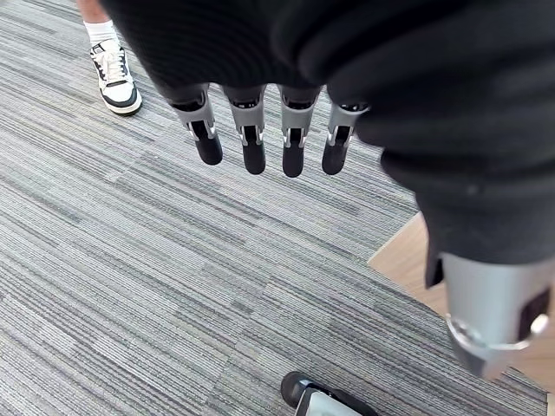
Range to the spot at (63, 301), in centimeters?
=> 53.3 centimeters
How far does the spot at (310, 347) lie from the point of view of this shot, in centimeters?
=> 52.4 centimeters
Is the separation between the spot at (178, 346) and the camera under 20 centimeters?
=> Nope
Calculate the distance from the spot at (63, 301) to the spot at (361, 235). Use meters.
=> 0.657 meters
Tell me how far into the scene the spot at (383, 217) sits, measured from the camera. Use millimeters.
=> 675 millimeters
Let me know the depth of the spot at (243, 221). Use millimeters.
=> 645 millimeters
